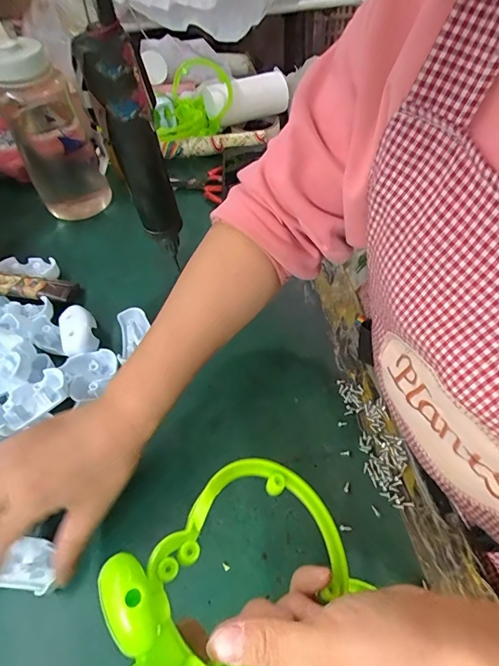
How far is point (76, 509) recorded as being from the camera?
0.276 metres

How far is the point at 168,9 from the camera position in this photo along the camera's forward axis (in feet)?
2.787

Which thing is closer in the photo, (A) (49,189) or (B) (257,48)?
(A) (49,189)

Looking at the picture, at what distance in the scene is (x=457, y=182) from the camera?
0.192 m

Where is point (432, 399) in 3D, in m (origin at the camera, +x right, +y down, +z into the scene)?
(0.113, 0.041, 0.241)

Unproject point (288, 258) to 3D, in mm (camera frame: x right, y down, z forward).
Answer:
(32, -62, 326)

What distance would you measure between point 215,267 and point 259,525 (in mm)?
211

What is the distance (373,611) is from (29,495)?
21.2 cm

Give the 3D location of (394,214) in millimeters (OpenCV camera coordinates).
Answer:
(83, -68, 220)

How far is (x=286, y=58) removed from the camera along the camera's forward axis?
1141 mm

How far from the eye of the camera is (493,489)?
0.235 m

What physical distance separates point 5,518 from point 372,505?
264 mm

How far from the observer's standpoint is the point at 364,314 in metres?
0.432

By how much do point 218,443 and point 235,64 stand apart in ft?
2.630

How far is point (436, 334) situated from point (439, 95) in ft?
0.397

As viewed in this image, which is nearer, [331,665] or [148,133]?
[331,665]

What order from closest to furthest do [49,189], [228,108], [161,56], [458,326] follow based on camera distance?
[458,326] → [49,189] → [228,108] → [161,56]

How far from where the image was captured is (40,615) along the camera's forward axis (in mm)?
301

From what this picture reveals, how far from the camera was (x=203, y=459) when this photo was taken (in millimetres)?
360

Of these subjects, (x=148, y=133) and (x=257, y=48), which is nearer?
(x=148, y=133)

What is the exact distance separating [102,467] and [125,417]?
36 millimetres

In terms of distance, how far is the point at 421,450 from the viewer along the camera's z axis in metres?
0.291

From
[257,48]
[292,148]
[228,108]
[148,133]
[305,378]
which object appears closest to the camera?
[292,148]
